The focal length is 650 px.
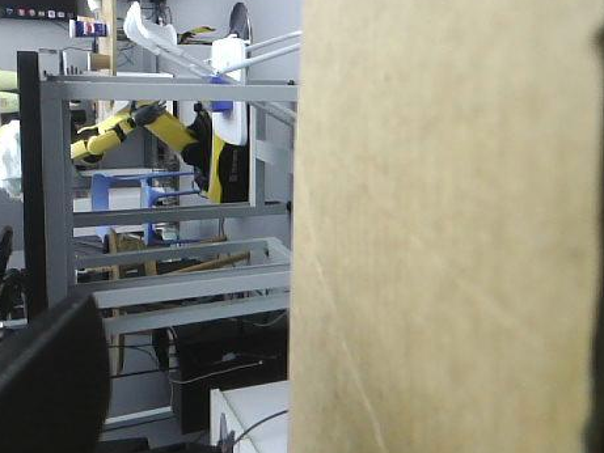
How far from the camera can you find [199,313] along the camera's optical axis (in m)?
1.807

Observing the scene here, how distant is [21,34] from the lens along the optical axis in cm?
490.8

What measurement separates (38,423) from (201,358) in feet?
8.789

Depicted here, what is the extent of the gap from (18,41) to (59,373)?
17.890 feet

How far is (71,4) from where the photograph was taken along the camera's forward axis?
495.6 centimetres

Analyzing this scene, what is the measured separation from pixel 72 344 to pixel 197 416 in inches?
109.39

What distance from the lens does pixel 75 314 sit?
0.363 feet

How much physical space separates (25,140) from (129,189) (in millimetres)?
2842

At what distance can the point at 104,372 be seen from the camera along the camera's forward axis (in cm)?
12.2

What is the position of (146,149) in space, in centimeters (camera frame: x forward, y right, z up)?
(441.4, -105.9, 52.4)

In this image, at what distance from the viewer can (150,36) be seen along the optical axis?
6.477 feet

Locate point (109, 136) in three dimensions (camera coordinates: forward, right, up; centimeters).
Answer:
(254.6, -75.4, 35.4)

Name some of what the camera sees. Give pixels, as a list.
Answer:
- board (444, 207)

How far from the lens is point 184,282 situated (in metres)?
1.686

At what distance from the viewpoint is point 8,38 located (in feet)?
16.038
